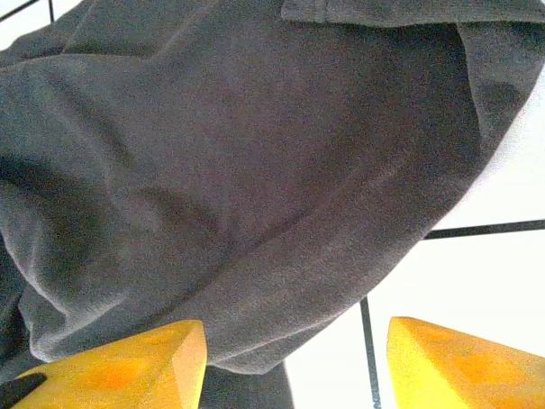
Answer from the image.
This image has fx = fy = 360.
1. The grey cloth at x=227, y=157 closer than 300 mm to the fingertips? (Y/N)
Y
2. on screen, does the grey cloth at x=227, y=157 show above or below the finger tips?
above
